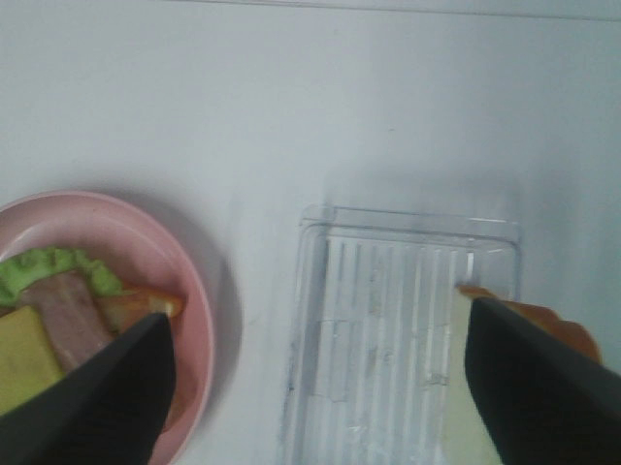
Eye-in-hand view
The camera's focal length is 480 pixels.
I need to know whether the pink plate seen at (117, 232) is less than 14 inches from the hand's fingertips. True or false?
True.
